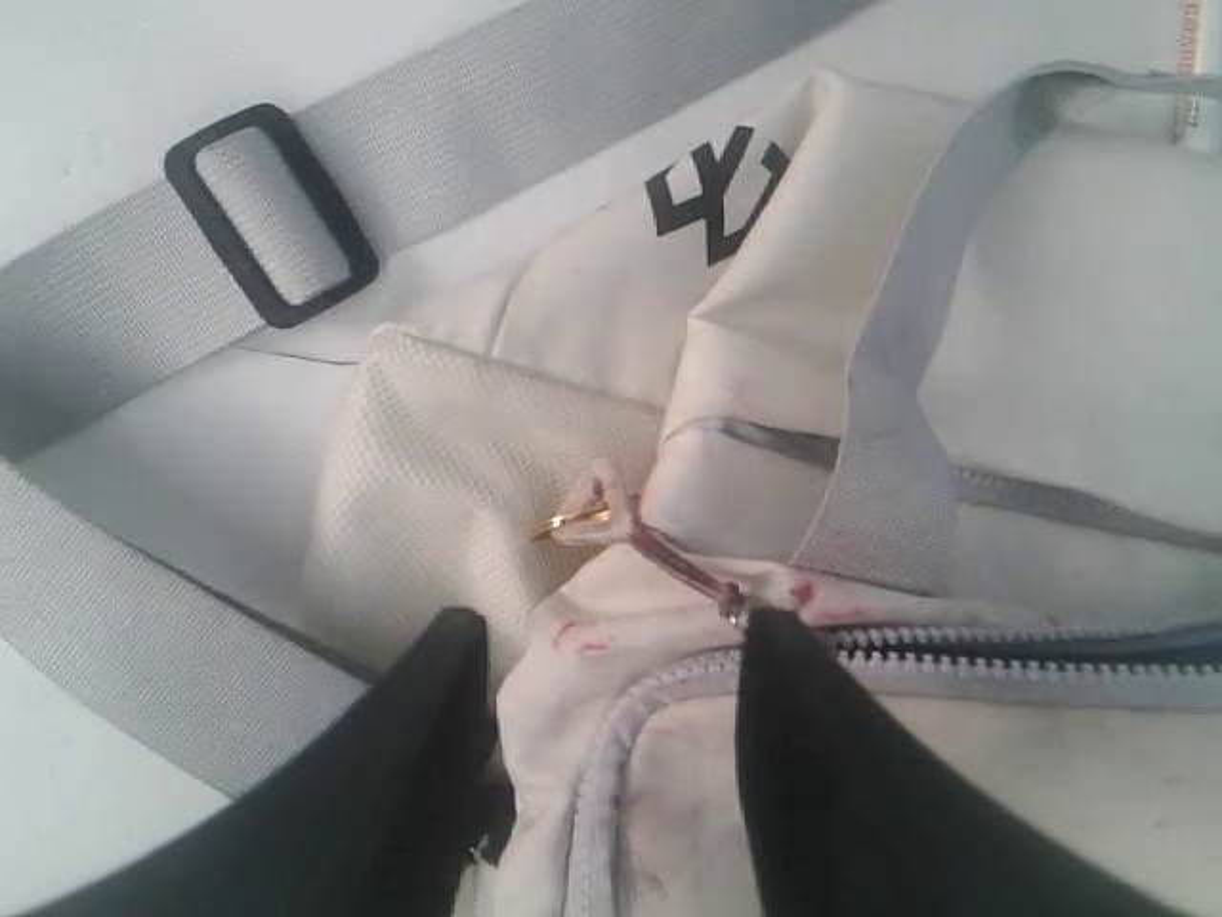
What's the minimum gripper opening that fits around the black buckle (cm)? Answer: The real width of the black buckle is roughly 3.1 cm.
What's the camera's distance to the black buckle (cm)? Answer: As far as I can tell, the black buckle is 21.5 cm from the camera.
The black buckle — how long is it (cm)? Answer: Lengthwise, the black buckle comes in at around 4.7 cm.
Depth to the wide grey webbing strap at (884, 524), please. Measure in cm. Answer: In camera coordinates, the wide grey webbing strap at (884, 524) has a depth of 20.2 cm.
